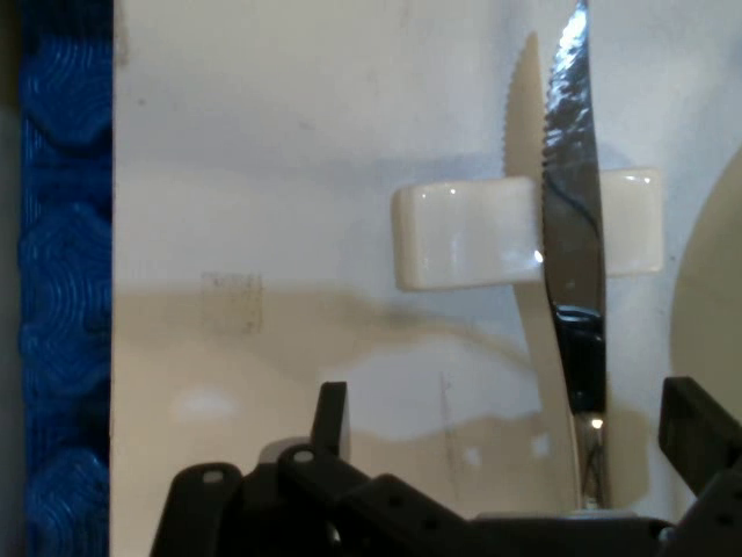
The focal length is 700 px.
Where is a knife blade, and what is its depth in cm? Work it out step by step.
Position in the image: (570, 185)
Edges: (543, 256), (603, 253)
Size in pixels = √((603 - 543)² + (256 - 253)²) = 60 px
True size ≈ 1.7 cm
Depth = focal length · true size / size in pixels = 700 · 1.7 / 60 = 19.8 cm
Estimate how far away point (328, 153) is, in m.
0.221
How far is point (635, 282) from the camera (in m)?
0.223
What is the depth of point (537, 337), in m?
0.224
